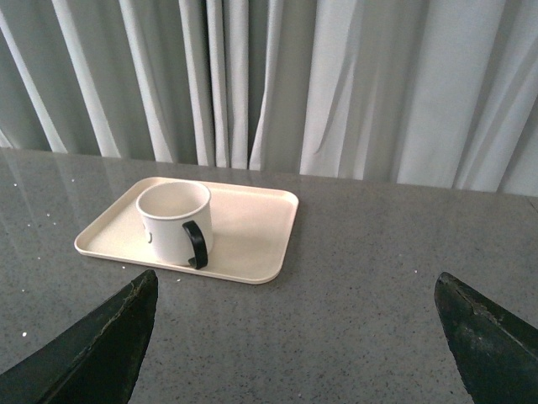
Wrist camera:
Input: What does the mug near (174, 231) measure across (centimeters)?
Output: 8.4 centimetres.
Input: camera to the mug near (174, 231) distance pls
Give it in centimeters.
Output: 41.3 centimetres.
